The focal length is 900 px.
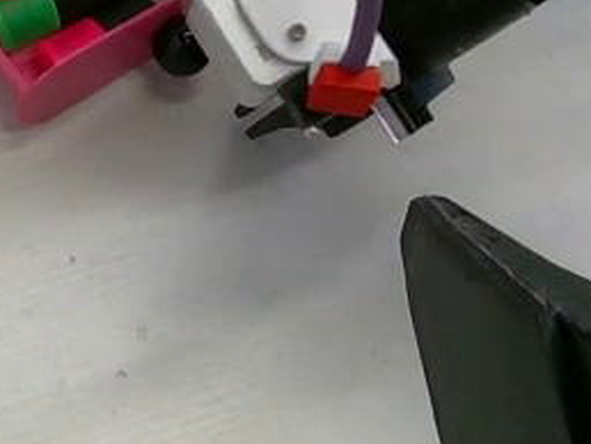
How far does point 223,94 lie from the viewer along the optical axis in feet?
1.498

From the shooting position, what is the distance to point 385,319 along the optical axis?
0.426m

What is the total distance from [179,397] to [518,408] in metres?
0.290

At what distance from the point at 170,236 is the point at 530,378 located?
1.055 ft

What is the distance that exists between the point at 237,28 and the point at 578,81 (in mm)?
317

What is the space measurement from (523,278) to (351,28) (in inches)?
7.18

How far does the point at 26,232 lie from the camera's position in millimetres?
392

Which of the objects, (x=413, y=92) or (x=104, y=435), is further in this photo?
(x=104, y=435)

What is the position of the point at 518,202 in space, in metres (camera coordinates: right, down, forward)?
(0.113, -0.011, 0.479)

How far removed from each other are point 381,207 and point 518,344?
0.350m

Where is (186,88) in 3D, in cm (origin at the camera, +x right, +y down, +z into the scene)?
(-5.5, -6.8, 45.1)

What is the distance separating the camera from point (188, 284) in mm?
404

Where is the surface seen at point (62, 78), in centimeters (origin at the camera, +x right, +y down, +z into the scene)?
(-10.6, -6.5, 39.7)

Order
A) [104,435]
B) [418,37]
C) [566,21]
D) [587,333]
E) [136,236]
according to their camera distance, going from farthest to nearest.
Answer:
[566,21] → [136,236] → [104,435] → [418,37] → [587,333]

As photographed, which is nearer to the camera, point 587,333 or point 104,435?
point 587,333

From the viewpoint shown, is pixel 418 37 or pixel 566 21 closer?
pixel 418 37

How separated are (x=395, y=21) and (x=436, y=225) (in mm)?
214

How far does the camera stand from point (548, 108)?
516mm

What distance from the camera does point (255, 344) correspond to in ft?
1.314

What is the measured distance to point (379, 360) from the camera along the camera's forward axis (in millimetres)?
415

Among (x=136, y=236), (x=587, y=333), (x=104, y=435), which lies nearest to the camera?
(x=587, y=333)

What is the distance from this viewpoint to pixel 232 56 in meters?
0.275

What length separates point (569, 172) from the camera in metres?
0.498
